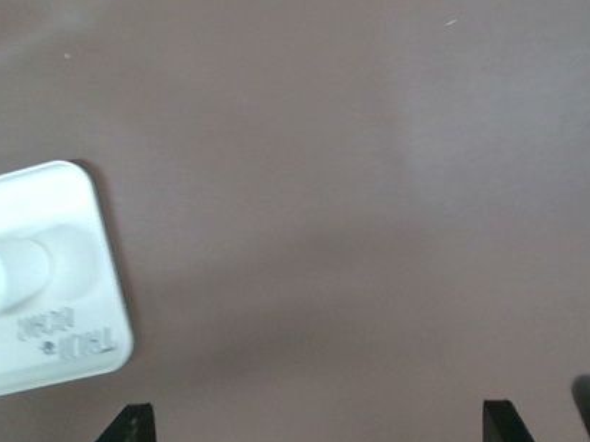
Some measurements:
Give me the depth of the tray seen at 81,293.
(1) 99.4 centimetres
(2) 165.6 centimetres
(3) 59.7 centimetres
-> 3
distance camera the spot at pixel 431,177
(1) 92.1 centimetres
(2) 51.6 centimetres
(3) 293.4 centimetres
(4) 164.4 centimetres
-> 2
Along the viewing direction, how far away is the spot at pixel 94,168?
(1) 30.3 centimetres
(2) 8.2 centimetres
(3) 15.7 centimetres
(4) 58.4 centimetres
-> 4
distance from camera to the spot at pixel 452,152?
(1) 51.0 centimetres
(2) 12.1 centimetres
(3) 24.8 centimetres
(4) 104.6 centimetres
-> 1
What's the depth to the spot at pixel 253,412?
(1) 57.2 centimetres
(2) 28.4 centimetres
(3) 14.1 centimetres
-> 1
